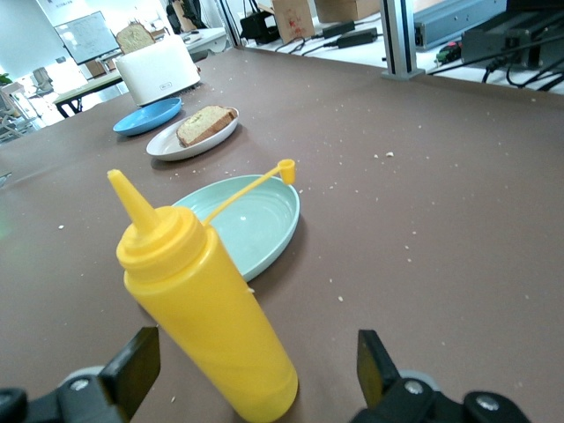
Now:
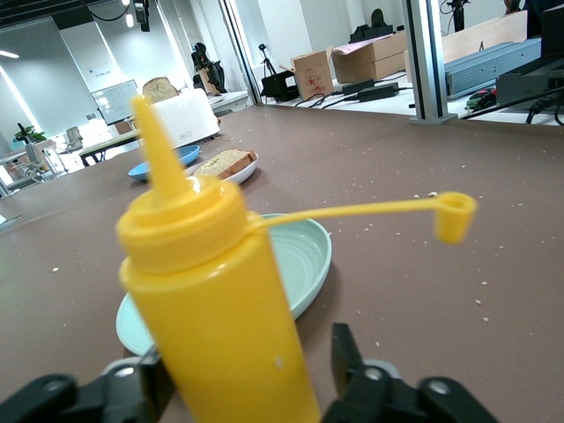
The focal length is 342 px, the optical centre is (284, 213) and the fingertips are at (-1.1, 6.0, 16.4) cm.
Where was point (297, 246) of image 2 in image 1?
[273, 203]
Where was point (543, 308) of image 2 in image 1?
[450, 251]
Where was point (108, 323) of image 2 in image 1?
[120, 273]
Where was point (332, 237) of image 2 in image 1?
[302, 195]
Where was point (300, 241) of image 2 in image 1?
[275, 199]
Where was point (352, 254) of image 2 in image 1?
[318, 209]
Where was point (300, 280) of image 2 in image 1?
[274, 232]
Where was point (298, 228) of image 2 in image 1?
[274, 187]
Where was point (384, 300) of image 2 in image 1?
[339, 247]
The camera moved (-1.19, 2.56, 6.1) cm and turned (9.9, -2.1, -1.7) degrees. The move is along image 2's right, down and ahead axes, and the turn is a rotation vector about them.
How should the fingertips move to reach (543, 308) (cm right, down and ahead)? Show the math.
Same point in image 1: (450, 251)
Lens distortion: small
Without the rotation = (450, 251) rotated by (-9.9, 2.1, 1.7) degrees = (470, 319)
Parallax in x = 470 - 543 = -73 px
Pixels from centre = 470 - 284 = 186 px
Depth = (focal length × move right - pixels from centre × move ahead) / parallax = (342 × (-1.19) - 186 × 6.1) / (-73) = (-406.98 - 1134.6) / (-73) = -1541.58 / (-73) = 21.1 cm
Right of the camera ≈ 16.2 cm
Down from the camera ≈ 6.0 cm
Offset = (right, down, depth) - fingertips = (16.2, 6.0, 21.1) - (-1.1, 6.0, 16.4) = (17.3, 0.0, 4.7) cm
Between the fingers? no
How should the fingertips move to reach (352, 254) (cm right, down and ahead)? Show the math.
Same point in image 1: (318, 209)
Lens distortion: small
Without the rotation = (318, 209) rotated by (-9.9, 2.1, 1.7) degrees = (330, 270)
Parallax in x = 330 - 352 = -22 px
Pixels from centre = 330 - 284 = 46 px
Depth = (focal length × move right - pixels from centre × move ahead) / parallax = (342 × (-1.19) - 46 × 6.1) / (-22) = (-406.98 - 280.6) / (-22) = -687.58 / (-22) = 31.3 cm
Right of the camera = (x - centre x) × depth / focal length = (352 - 284) × 31.3 / 342 = 6.2 cm
Down from the camera = (y - centre y) × depth / focal length = (254 - 213) × 31.3 / 342 = 3.8 cm
Offset = (right, down, depth) - fingertips = (6.2, 3.8, 31.3) - (-1.1, 6.0, 16.4) = (7.3, -2.2, 14.9) cm
Between the fingers? no
